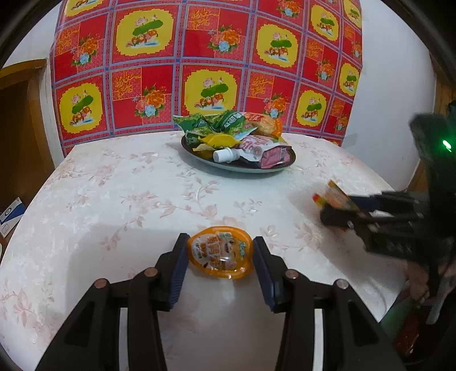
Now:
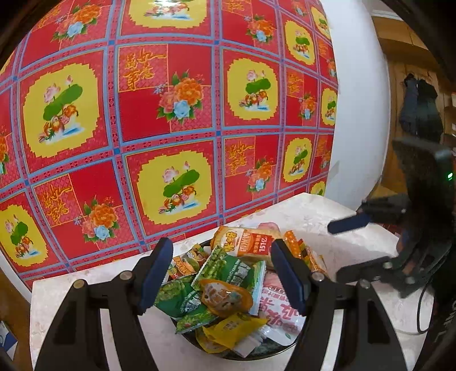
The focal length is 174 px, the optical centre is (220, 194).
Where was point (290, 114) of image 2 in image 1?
[307, 70]
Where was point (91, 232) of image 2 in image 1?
[142, 109]
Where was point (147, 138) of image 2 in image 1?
[198, 57]
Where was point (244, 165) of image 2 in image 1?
[262, 93]
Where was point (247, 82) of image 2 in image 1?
[272, 39]
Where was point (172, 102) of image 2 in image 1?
[218, 40]
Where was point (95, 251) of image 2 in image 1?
[138, 124]
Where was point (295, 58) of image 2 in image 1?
[318, 32]
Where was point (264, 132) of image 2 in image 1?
[282, 75]
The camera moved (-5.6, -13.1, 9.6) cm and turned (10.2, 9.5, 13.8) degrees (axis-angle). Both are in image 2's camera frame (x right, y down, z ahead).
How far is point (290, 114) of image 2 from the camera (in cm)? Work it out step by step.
Same point in image 1: (307, 70)
Lens distortion: too large to triangulate
Depth by eye ≈ 31.5 cm
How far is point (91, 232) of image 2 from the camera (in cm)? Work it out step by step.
Same point in image 1: (142, 109)
Lens distortion: too large to triangulate
Depth by eye ≈ 19.9 cm
